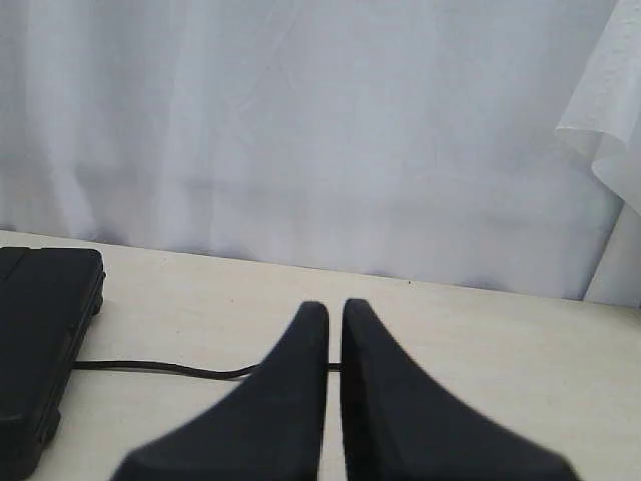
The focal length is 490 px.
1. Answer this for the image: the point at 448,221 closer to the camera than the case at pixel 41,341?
no
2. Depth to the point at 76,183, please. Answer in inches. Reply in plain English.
The point at 76,183 lies at roughly 27.3 in from the camera.
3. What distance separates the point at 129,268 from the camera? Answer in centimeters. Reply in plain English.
In camera coordinates, the point at 129,268 has a depth of 66.5 cm.
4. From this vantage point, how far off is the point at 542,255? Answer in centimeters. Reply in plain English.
In camera coordinates, the point at 542,255 has a depth of 70.5 cm.
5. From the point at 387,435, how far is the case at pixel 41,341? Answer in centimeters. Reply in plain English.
The case at pixel 41,341 lies at a distance from the point at 387,435 of about 40.4 cm.
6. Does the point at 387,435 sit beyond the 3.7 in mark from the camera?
no
